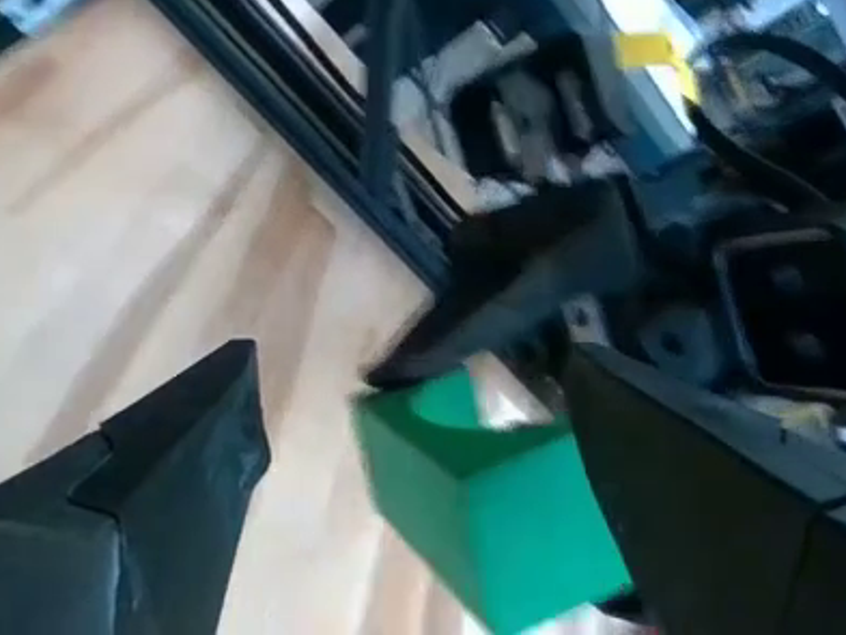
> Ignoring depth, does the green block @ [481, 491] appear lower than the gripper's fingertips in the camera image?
Yes.
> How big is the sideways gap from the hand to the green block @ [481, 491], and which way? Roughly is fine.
Roughly 1 centimeter right.
